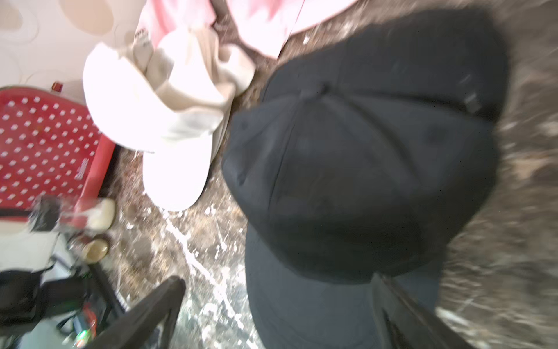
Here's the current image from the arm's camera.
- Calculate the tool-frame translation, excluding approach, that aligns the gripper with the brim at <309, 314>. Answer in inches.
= 1.0 to the right / 3.6 down
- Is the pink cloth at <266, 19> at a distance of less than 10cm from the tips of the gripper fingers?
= No.
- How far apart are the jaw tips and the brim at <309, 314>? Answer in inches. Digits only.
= 4.0
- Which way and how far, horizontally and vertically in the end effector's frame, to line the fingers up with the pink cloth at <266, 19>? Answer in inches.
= 0.7 to the left / 5.5 up
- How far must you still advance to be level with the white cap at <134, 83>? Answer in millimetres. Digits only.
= 156
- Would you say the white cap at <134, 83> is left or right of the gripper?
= left
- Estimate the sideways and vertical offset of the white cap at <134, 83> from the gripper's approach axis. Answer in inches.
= 6.0 to the left / 3.0 up
